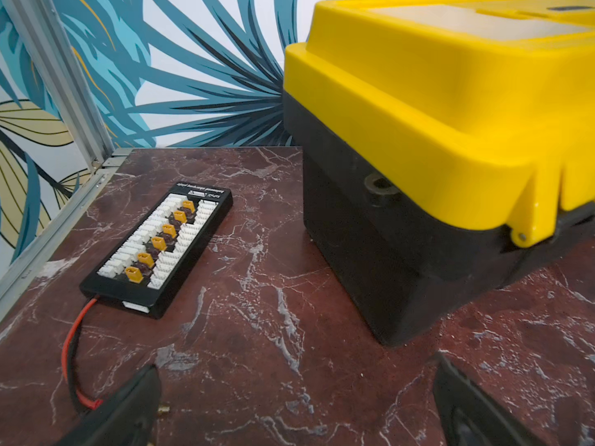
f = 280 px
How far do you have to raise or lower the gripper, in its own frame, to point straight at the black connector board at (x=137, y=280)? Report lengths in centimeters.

5.5 down

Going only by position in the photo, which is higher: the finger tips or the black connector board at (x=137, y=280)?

the black connector board at (x=137, y=280)

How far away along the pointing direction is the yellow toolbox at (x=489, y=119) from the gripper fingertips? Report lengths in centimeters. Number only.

3.2

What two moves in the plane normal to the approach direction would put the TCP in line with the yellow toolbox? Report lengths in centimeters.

6.4 right, then 7.4 up

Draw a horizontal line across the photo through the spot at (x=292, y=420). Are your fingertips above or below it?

above

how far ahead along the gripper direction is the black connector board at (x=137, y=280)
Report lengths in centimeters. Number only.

11.5

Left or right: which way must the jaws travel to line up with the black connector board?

left

